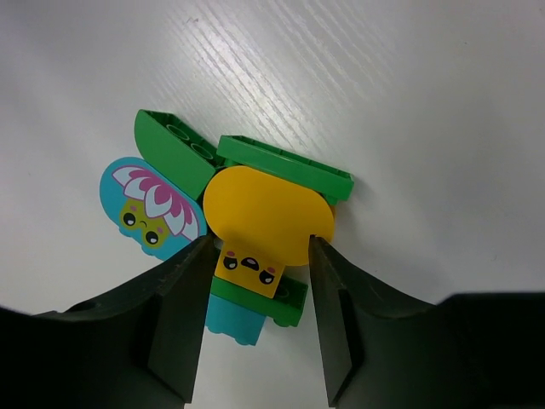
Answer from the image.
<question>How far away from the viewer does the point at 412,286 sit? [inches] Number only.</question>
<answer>7.0</answer>
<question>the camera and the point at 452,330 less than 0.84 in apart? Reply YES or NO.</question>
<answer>NO.</answer>
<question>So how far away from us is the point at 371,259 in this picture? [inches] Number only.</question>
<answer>7.1</answer>
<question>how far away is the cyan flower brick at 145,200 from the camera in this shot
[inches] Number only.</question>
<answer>6.5</answer>
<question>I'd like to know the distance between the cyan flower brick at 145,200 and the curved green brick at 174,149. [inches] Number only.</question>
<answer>1.2</answer>
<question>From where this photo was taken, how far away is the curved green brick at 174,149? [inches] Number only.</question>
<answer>6.2</answer>
